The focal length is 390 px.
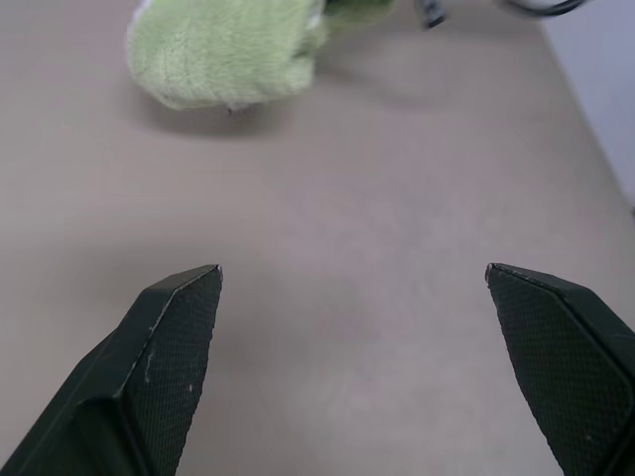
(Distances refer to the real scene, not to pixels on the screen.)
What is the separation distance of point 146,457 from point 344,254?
0.156 metres

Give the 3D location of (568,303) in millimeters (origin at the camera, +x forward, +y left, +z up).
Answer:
(72, -47, -12)

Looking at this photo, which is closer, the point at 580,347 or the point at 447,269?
the point at 580,347

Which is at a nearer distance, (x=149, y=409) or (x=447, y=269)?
(x=149, y=409)

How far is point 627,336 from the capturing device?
64 millimetres

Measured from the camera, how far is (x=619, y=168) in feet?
0.887

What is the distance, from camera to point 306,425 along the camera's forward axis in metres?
0.159

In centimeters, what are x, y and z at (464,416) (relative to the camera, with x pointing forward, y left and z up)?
(16.9, -6.4, -7.7)

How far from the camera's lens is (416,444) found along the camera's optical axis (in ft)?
0.537

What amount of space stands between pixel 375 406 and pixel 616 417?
0.122 metres

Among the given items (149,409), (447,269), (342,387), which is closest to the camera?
(149,409)

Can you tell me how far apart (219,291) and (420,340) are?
0.118m

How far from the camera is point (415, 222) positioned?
0.744ft

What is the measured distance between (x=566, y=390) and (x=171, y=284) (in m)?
0.079

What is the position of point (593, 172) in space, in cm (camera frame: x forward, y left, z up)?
(26.4, -18.8, 4.6)

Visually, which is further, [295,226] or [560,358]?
[295,226]

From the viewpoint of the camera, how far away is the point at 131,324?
0.068m

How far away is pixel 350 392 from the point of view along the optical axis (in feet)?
0.563

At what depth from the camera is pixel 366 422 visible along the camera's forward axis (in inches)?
6.54

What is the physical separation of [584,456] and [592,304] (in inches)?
1.04

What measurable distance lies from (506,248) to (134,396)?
0.213m

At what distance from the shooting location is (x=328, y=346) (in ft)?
0.590

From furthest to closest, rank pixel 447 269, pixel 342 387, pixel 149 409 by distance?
pixel 447 269 → pixel 342 387 → pixel 149 409
